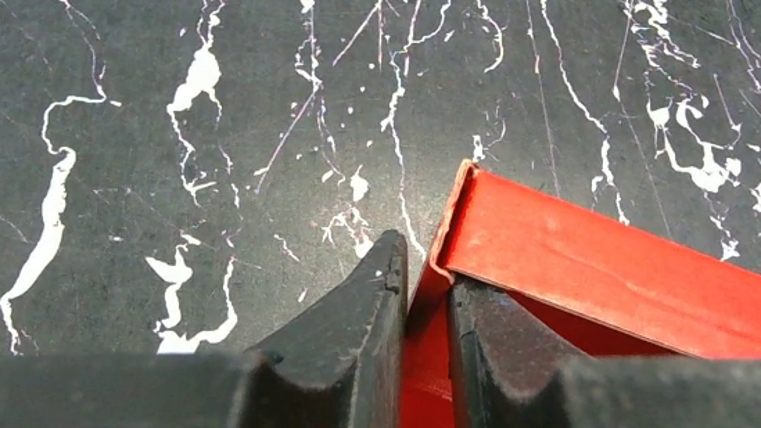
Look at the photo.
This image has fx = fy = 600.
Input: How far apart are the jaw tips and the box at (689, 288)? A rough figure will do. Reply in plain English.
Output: The box at (689, 288) lies roughly 63mm from the fingertips.
